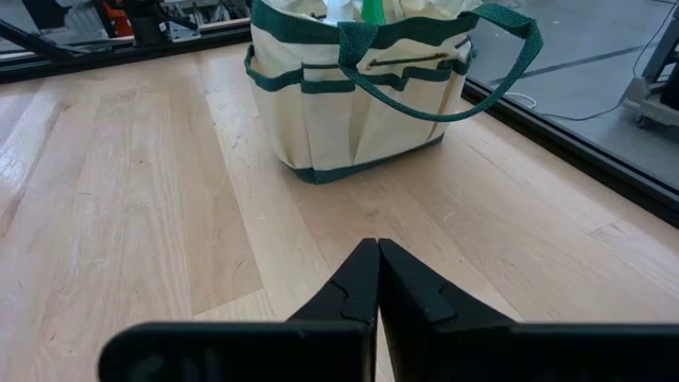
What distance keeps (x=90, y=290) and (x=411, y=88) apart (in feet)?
0.913

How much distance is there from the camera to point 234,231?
0.277 metres

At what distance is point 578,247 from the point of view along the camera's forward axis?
0.816 ft

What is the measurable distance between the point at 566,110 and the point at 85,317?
251.0 centimetres

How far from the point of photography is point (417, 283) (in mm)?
72

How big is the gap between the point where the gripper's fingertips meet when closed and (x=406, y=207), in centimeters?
18.7

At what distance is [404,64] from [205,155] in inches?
8.98

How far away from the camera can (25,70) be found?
1.812 feet

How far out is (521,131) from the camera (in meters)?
0.367

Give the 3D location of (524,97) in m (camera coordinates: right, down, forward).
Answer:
(1.233, -0.643, 2.281)

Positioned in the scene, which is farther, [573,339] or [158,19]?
[158,19]

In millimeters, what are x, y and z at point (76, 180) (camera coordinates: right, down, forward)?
(-264, -12, 340)

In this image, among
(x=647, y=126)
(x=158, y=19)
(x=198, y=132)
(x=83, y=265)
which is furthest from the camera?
(x=647, y=126)

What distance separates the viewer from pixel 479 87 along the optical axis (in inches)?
16.43

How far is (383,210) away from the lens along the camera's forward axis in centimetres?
28.8

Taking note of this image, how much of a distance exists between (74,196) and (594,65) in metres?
3.321

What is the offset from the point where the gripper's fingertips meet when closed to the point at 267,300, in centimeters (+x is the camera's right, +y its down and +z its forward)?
(-5.9, 5.3, 11.8)

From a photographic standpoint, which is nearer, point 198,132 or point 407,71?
point 407,71

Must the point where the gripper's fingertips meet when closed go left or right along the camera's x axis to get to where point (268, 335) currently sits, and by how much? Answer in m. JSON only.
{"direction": "left", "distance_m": 0.018}

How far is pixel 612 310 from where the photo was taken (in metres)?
0.210

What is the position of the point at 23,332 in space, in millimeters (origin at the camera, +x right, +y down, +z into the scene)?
(-203, 89, 217)

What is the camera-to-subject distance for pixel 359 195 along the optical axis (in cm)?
30.4

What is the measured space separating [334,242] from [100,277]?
0.174 meters

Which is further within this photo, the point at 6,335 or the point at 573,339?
the point at 6,335

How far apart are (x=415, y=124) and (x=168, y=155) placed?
10.24 inches

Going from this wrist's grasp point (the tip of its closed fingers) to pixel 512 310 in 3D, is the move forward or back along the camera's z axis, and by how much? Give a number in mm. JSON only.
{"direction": "forward", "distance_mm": 105}

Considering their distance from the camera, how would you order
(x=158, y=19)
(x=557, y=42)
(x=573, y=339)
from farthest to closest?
(x=557, y=42) → (x=158, y=19) → (x=573, y=339)
